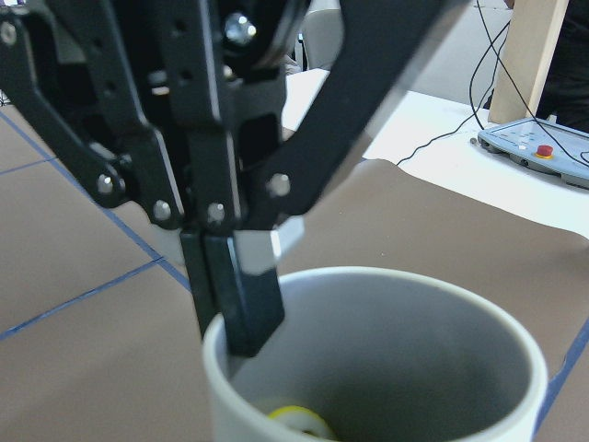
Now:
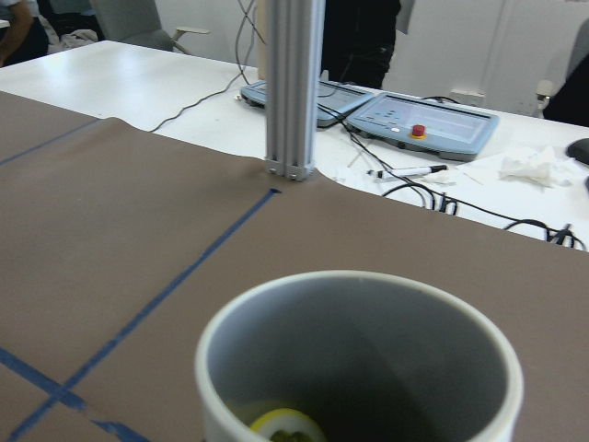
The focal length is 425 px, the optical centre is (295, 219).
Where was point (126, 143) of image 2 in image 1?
[404, 189]
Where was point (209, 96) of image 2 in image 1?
[440, 136]
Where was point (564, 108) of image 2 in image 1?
out of view
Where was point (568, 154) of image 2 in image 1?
out of view
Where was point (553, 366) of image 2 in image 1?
out of view
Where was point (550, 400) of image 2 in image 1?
out of view
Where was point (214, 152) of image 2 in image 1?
[512, 215]
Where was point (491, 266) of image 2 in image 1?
out of view
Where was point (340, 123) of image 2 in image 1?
out of view
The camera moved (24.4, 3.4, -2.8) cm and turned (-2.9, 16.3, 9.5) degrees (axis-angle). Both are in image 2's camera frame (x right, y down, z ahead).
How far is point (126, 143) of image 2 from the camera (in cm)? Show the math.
In image 1: (404, 189)
Lens distortion: small
With the camera's turn undone = (404, 189) rotated by (2.9, -16.3, -9.5) degrees = (274, 161)
Parallax in x = 274 - 126 = 148 px
Pixels from centre = 274 - 295 = -21 px
Depth = (focal length * move right - pixels from centre * move ahead) / parallax = (425 * 24.4 - (-21) * (-2.8)) / 148 = (10370 - 58.8) / 148 = 10311.2 / 148 = 69.7 cm
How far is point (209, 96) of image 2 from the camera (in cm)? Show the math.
In image 1: (440, 136)
Lens distortion: small
With the camera's turn undone = (440, 136) rotated by (2.9, -16.3, -9.5) degrees = (299, 106)
Parallax in x = 299 - 209 = 90 px
Pixels from centre = 299 - 295 = 4 px
Depth = (focal length * move right - pixels from centre * move ahead) / parallax = (425 * 24.4 - 4 * (-2.8)) / 90 = (10370 - (-11.2)) / 90 = 10381.2 / 90 = 115.3 cm
